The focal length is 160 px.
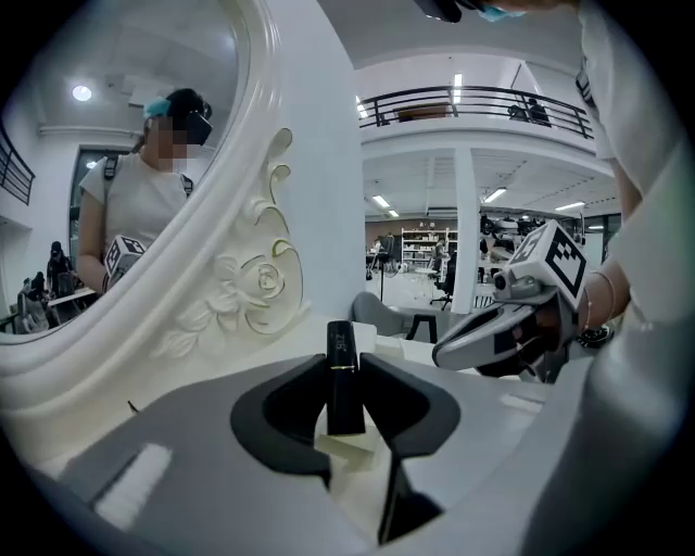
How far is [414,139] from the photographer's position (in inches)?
78.41

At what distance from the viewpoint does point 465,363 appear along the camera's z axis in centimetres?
11.9

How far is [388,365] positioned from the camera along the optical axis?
89mm

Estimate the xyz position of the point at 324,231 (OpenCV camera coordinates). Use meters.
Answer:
(-0.053, -0.112, 0.409)

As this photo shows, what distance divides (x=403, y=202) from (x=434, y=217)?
94.2cm

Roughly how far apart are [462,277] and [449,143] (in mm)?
1947

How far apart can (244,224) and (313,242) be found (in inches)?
8.04

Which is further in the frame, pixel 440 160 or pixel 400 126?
pixel 440 160

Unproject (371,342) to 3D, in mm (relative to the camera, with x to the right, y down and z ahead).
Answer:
(39, 98, 225)

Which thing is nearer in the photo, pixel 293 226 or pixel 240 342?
pixel 240 342

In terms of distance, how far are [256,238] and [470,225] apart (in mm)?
2478

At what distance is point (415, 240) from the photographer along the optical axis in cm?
401.7

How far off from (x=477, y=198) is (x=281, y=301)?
102.43 inches

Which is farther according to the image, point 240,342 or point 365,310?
point 365,310

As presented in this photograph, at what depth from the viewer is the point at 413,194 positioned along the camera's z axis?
12.396ft

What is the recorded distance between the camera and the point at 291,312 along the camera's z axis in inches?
9.90

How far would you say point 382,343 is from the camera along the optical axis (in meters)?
0.250

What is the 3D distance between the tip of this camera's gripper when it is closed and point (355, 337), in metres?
0.140

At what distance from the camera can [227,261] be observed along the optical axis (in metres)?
0.156

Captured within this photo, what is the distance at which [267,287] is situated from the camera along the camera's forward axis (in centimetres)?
18.8

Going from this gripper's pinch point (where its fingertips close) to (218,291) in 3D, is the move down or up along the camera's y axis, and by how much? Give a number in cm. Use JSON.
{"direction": "up", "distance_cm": 3.6}

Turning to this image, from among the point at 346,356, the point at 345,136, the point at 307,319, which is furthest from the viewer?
the point at 345,136

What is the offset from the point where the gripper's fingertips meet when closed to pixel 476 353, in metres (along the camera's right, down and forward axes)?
(0.109, 0.016, 0.005)

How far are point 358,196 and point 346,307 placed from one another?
0.455 metres

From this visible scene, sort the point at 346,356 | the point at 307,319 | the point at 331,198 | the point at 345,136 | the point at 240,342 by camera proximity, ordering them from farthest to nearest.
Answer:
1. the point at 345,136
2. the point at 331,198
3. the point at 307,319
4. the point at 240,342
5. the point at 346,356

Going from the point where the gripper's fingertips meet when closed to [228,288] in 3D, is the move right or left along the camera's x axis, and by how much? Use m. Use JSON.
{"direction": "left", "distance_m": 0.138}

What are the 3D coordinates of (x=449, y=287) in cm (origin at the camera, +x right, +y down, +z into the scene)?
(184.4, 21.0, 260.9)
